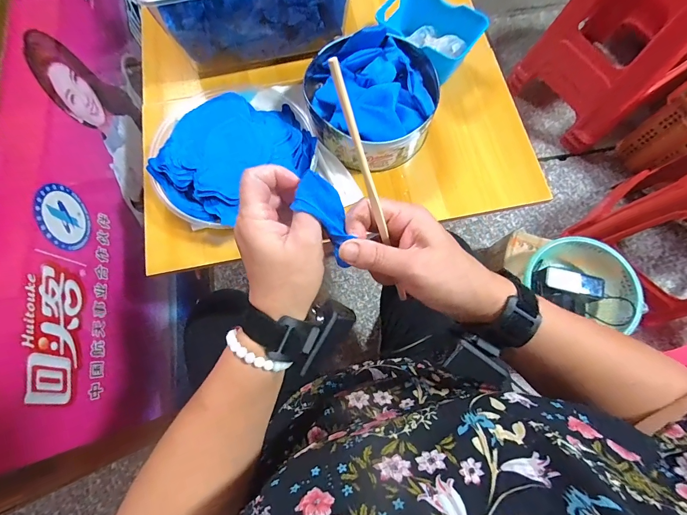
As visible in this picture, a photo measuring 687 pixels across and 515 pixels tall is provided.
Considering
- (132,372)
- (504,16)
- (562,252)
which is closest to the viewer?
(132,372)

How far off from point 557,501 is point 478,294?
13.0 cm

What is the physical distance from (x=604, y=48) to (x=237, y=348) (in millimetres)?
1541

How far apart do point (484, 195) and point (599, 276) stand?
0.477 metres

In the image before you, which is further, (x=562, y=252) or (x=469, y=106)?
(x=562, y=252)

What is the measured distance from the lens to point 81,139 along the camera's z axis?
0.565 metres

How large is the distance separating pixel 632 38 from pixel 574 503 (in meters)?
1.426

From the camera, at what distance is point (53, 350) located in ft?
1.309

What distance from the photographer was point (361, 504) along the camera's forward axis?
184 mm

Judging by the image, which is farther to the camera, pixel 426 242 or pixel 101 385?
pixel 101 385

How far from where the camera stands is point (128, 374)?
523mm

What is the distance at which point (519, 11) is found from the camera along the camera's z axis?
3.783 feet

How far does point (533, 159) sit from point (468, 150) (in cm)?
9.6

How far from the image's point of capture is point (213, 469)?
0.831ft

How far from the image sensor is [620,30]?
1.053 m

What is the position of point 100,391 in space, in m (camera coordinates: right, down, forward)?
(-0.338, 0.186, 0.460)

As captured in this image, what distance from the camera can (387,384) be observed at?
13.51 inches

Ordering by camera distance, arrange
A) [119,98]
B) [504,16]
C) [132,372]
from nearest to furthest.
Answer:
[132,372], [119,98], [504,16]

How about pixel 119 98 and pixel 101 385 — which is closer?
pixel 101 385

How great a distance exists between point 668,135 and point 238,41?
1.090 meters

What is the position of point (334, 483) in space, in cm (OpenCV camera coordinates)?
(-0.5, 13.6, 19.9)

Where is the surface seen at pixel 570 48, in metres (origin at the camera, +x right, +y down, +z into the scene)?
(0.593, -0.545, 0.863)

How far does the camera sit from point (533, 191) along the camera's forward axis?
0.498 m
